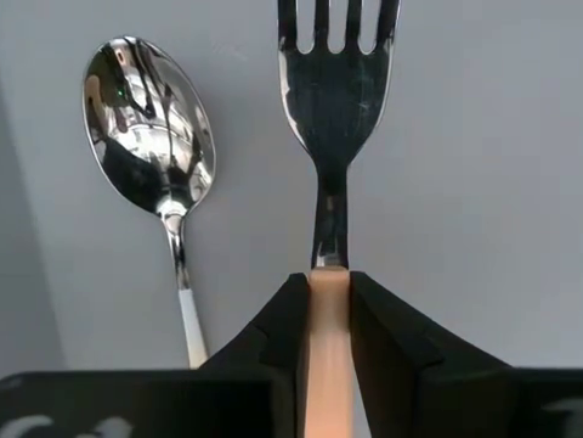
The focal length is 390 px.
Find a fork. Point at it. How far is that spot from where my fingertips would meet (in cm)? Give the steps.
Where the fingertips would meet: at (328, 291), depth ≈ 11.0 cm
Fork: at (333, 73), depth ≈ 9.6 cm
Ahead = object depth - fingertip depth = 9.6 - 11.0 = -1.4 cm
Right of the fingertips ≈ 0.0 cm
Down from the fingertips ≈ -5.6 cm
Total distance = sqrt(ahead^2 + right^2 + down^2) = sqrt((-1.4)^2 + 0.0^2 + (-5.6)^2) = 5.8 cm
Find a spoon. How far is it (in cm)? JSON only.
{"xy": [147, 122], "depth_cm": 11.5}
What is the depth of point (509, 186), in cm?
15.1
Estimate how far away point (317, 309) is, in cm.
10.0
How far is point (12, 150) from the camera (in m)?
0.132
